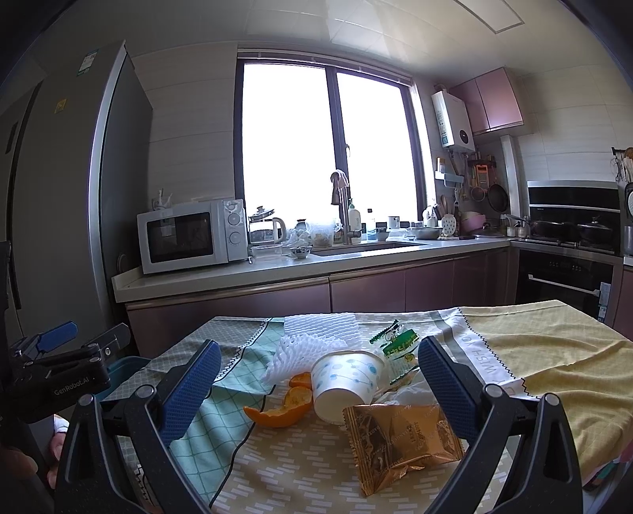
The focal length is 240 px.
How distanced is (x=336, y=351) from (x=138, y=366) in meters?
0.495

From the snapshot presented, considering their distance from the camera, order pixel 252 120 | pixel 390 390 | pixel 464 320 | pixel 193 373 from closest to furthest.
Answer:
pixel 193 373 → pixel 390 390 → pixel 464 320 → pixel 252 120

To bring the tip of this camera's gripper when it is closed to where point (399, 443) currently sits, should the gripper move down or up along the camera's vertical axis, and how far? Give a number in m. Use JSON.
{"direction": "down", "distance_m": 0.102}

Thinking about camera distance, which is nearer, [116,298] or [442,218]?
[116,298]

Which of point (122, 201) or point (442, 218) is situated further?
point (442, 218)

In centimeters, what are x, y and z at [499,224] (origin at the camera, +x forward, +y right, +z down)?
(162.5, 155.6, -42.7)

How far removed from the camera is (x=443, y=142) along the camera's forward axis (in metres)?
1.600

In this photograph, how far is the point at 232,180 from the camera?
3.913 ft

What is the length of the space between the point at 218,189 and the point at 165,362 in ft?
3.485

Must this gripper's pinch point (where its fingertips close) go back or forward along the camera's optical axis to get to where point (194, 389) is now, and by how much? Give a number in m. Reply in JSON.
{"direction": "back", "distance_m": 0.050}

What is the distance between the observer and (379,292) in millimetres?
909

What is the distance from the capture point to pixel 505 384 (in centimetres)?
21.4

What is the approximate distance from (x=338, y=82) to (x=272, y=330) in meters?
1.822

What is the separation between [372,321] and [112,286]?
814 millimetres

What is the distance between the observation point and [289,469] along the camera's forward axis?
167 millimetres

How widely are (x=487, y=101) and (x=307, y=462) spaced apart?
97.52 inches

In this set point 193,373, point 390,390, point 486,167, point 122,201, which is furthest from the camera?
point 486,167

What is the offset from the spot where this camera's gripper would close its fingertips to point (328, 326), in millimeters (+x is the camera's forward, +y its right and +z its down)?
(225, 14, 42)

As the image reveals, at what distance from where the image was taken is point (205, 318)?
70.5 centimetres

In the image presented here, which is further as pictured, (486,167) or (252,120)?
(486,167)

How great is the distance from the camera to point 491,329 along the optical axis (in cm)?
37.6

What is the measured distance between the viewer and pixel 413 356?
0.245 meters

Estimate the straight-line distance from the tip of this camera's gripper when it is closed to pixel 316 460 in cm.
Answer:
14.8

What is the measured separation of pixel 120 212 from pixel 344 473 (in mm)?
1067

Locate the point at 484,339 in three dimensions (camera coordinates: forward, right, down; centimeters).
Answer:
(33.9, 29.0, 11.4)

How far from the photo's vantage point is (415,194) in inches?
70.16

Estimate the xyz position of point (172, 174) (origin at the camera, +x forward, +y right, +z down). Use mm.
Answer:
(1061, -788, -537)
